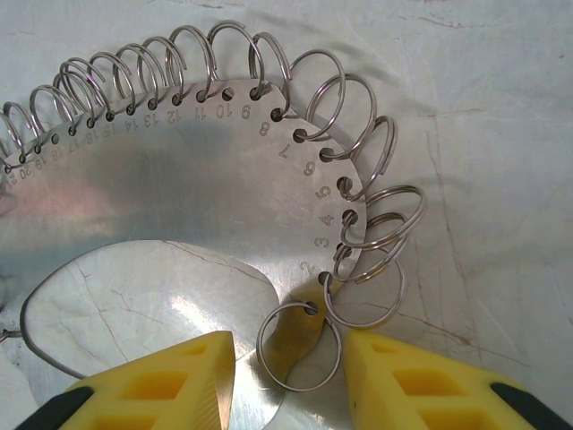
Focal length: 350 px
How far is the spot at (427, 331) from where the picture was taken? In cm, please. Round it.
9 centimeters.
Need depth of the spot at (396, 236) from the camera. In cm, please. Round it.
9 centimeters.
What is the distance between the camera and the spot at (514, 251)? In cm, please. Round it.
8 centimeters.
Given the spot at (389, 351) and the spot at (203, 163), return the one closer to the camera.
The spot at (389, 351).
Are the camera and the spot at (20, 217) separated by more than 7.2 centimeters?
Yes.
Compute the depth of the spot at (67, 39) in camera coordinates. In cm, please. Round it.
14 centimeters.
